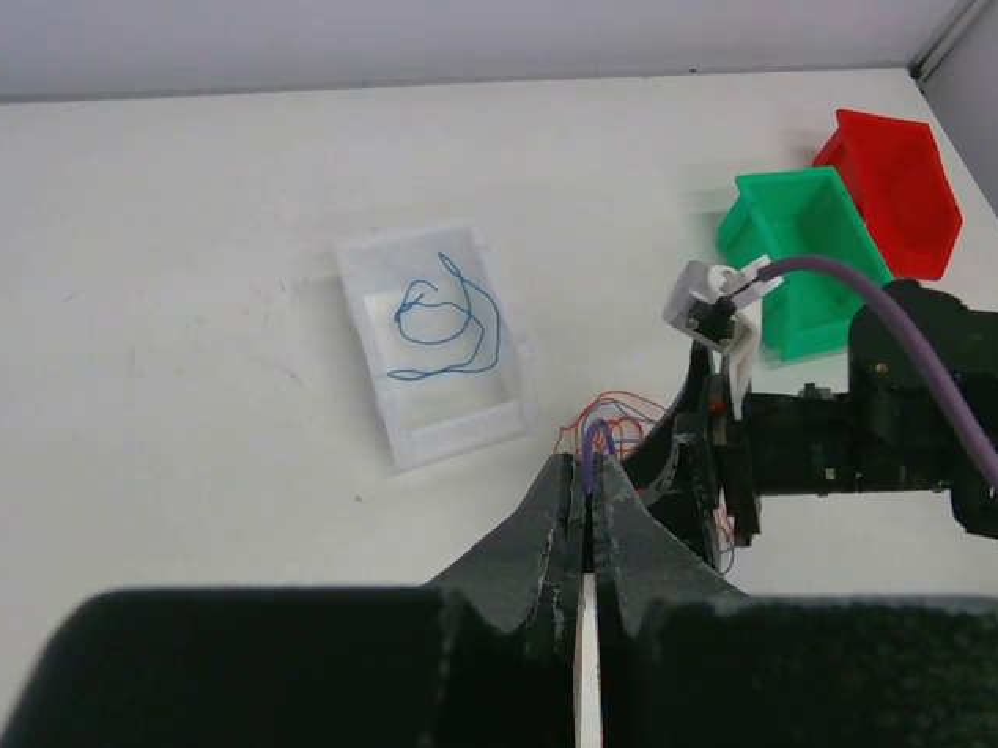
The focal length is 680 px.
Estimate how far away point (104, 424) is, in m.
0.513
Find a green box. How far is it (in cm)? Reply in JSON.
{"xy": [795, 216], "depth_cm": 73.6}
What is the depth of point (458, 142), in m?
0.703
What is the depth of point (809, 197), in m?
0.713
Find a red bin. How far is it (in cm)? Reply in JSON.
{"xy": [882, 156], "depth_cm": 78.4}
